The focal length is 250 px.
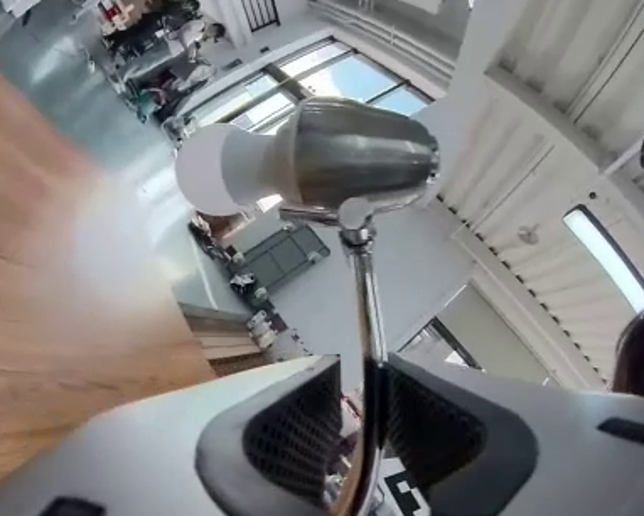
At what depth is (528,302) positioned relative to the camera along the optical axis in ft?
8.114

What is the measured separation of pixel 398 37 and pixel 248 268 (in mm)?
4993

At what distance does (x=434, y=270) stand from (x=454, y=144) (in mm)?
1534

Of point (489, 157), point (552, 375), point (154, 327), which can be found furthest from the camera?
point (552, 375)

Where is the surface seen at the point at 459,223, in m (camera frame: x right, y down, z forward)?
(1.730, -0.418, 2.899)

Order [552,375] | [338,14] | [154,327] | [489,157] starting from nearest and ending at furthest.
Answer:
[154,327]
[489,157]
[552,375]
[338,14]

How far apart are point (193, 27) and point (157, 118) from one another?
7.793ft

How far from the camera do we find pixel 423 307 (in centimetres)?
281.4

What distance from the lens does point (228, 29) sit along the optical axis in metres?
4.360

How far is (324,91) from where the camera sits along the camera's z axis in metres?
4.370

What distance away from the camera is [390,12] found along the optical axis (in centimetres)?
387.4

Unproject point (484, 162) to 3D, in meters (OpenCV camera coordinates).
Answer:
(1.508, -0.878, 1.972)

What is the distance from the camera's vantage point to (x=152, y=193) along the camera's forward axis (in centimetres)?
251.6

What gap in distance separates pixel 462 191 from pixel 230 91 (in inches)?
203.29

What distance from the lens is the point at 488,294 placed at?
2.767m

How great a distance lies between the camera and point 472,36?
3.381 ft

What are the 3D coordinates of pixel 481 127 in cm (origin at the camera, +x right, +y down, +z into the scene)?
(133.7, -110.3, 172.6)

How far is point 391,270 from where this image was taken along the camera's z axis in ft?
9.784

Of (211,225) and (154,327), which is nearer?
(154,327)

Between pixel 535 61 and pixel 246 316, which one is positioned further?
pixel 246 316

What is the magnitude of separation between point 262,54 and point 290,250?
477.2 centimetres

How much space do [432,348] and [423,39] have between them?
17.137ft

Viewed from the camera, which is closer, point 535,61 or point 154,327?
point 154,327
